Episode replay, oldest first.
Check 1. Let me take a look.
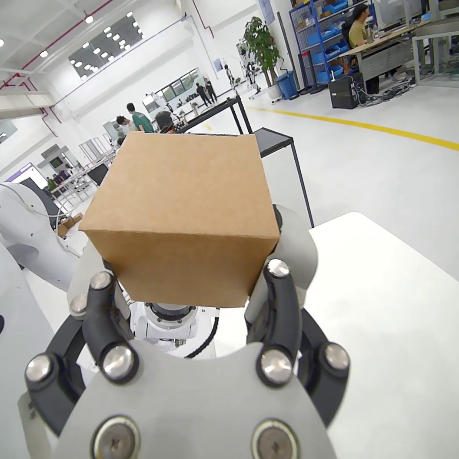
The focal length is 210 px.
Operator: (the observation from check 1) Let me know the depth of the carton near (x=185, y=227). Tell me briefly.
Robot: The estimated depth of the carton near (x=185, y=227) from the camera is 0.081m.
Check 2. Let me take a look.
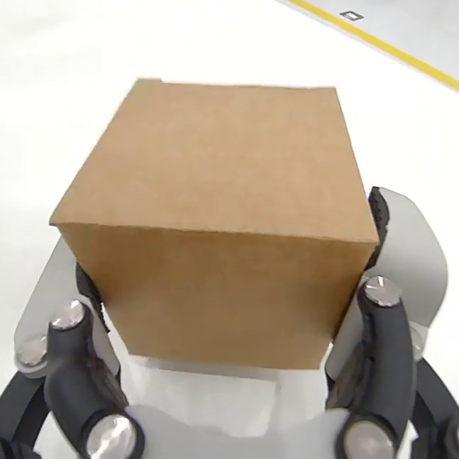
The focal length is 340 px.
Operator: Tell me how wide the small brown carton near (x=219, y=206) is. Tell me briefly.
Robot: The small brown carton near (x=219, y=206) is approximately 0.078m in width.
